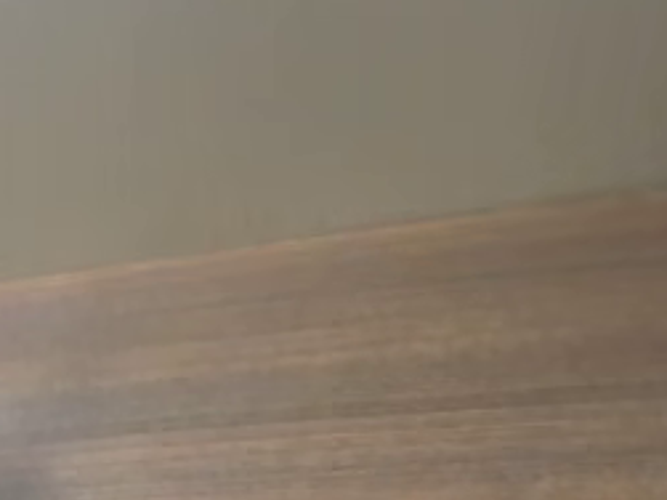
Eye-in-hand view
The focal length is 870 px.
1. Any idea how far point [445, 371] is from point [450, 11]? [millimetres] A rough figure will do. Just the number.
253
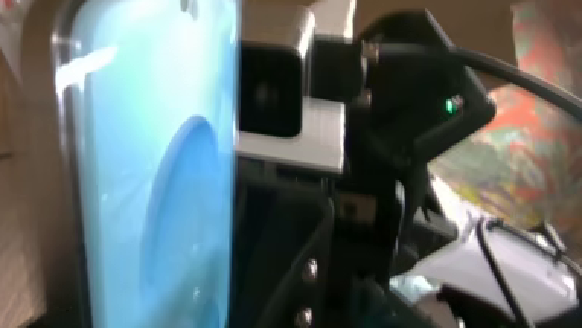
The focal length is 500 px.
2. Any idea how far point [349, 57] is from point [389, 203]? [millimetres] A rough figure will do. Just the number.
60
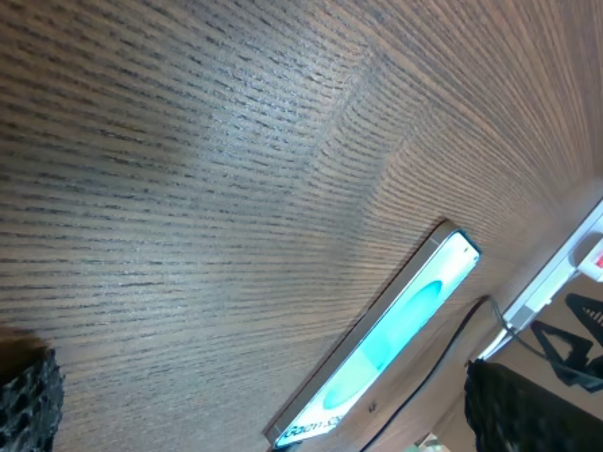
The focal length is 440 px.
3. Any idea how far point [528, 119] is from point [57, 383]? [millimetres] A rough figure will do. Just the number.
212
